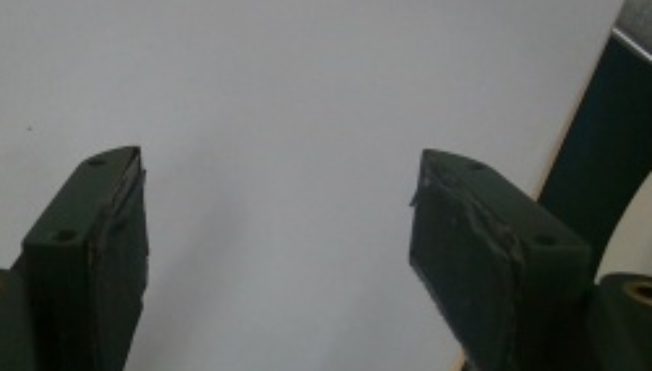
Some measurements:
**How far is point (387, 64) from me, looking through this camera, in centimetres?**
20.5 cm

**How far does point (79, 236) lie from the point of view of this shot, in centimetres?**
7.4 cm

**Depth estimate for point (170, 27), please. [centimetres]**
17.6 cm

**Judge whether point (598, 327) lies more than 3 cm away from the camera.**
yes

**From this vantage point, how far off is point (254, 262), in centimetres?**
16.0 cm

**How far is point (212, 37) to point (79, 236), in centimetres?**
12.0 cm

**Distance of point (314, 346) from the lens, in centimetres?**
15.9 cm

